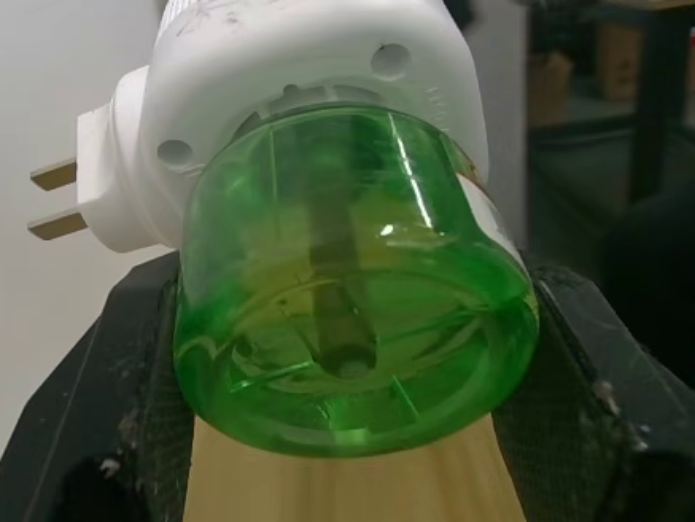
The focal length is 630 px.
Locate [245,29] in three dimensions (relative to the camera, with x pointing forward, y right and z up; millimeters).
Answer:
(80, -13, 31)

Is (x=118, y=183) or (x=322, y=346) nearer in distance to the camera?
(x=322, y=346)

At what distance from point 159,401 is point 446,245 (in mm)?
34

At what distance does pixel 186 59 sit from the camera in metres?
0.080

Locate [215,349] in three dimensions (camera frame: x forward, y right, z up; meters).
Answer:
(0.067, -0.014, -0.009)

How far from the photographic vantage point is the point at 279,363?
7.0 centimetres

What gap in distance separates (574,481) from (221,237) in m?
0.045

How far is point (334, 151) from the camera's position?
0.241 ft

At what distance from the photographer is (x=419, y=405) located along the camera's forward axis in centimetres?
7.6

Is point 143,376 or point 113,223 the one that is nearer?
point 143,376

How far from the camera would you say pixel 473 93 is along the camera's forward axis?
8.9cm

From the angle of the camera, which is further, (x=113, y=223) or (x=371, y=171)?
(x=113, y=223)

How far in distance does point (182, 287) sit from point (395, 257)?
2.6 centimetres

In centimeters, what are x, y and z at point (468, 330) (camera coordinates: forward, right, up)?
(7.0, 1.3, -0.7)

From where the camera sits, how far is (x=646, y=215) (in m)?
0.976

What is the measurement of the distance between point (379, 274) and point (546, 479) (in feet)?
0.105

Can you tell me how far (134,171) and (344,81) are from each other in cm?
3.5

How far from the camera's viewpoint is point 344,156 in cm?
7.3

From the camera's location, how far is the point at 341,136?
2.97 inches

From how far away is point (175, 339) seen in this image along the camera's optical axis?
0.228 feet

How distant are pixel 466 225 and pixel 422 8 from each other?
3.1cm
